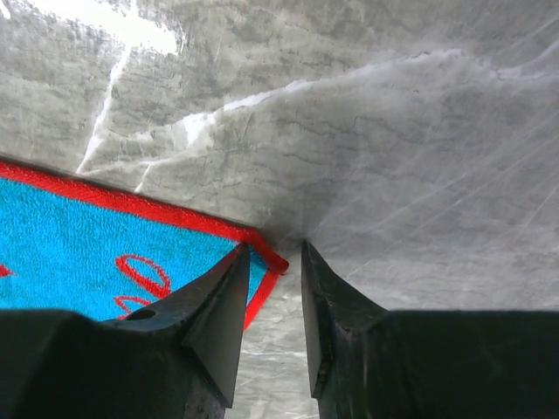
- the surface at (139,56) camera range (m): 0.095
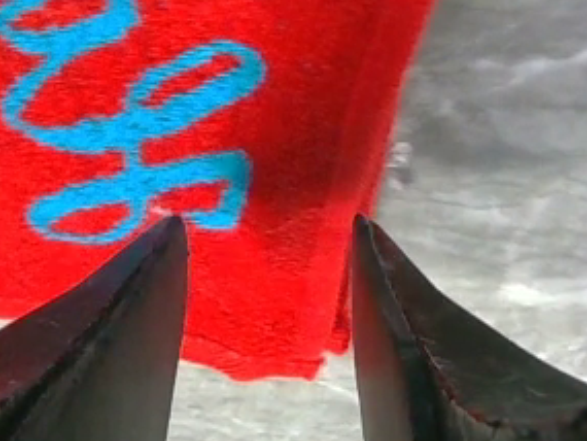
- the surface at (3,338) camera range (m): 0.094
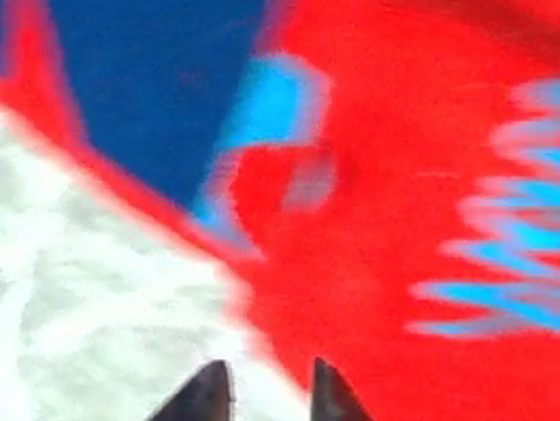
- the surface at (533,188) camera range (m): 0.195
